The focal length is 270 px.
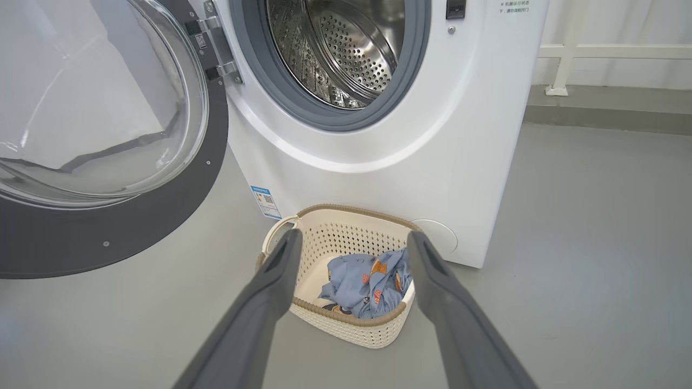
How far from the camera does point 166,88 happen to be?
1.383 feet

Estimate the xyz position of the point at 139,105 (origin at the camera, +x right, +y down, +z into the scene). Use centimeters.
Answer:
(-31.6, -13.6, 40.4)

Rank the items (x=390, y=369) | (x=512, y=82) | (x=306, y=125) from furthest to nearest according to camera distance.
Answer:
(x=306, y=125) → (x=390, y=369) → (x=512, y=82)

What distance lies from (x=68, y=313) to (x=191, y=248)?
0.306 meters

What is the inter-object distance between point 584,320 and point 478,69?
440mm

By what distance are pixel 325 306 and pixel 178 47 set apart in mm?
493

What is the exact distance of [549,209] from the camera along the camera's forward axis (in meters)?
0.619

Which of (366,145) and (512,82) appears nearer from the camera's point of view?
(512,82)

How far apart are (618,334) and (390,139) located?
47.5 cm

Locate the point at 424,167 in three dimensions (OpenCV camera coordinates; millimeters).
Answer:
(130, -41, 425)

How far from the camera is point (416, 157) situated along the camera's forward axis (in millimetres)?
420

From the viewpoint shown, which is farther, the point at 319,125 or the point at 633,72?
the point at 633,72

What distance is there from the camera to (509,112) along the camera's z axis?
31.9 cm

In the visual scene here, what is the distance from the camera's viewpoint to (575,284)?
46.7cm

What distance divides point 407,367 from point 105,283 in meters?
0.765

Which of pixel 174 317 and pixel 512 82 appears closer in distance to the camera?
pixel 512 82

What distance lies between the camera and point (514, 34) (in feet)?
0.894

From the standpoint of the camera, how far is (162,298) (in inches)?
23.60

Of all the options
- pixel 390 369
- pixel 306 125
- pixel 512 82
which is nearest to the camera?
pixel 512 82

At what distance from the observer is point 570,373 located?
1.198ft

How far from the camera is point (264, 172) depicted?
2.073 feet

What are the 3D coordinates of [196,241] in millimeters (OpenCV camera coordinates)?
(-410, 137, 740)

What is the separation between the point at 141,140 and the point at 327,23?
442mm
